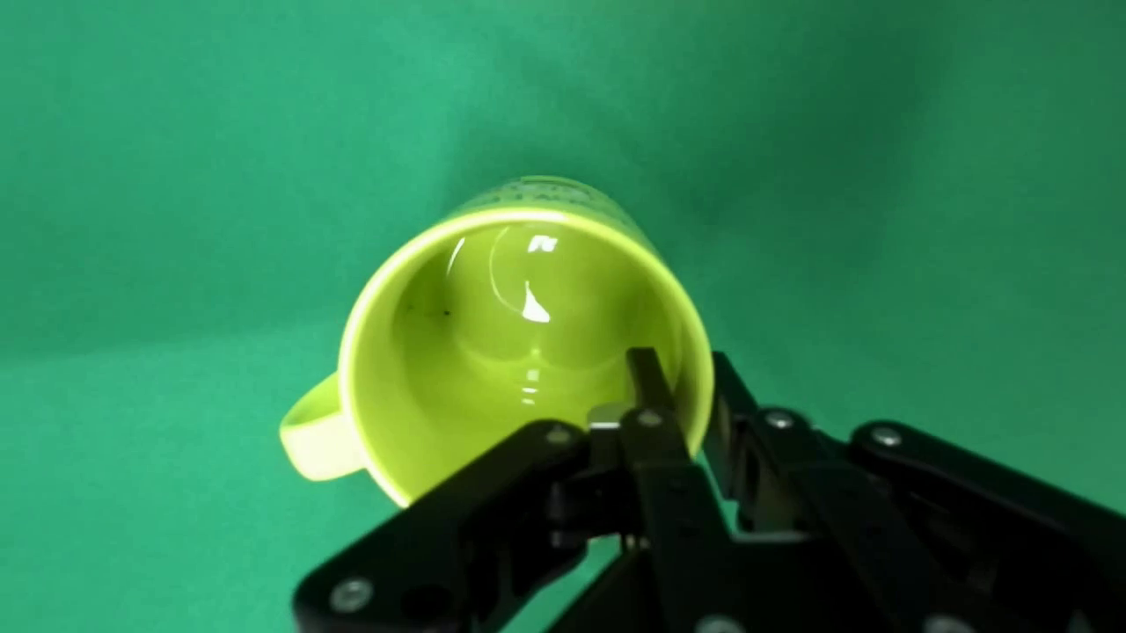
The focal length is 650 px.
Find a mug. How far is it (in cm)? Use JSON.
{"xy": [506, 309], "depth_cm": 23.2}
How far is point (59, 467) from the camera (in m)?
0.260
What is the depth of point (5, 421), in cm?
25.4
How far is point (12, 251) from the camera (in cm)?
23.5
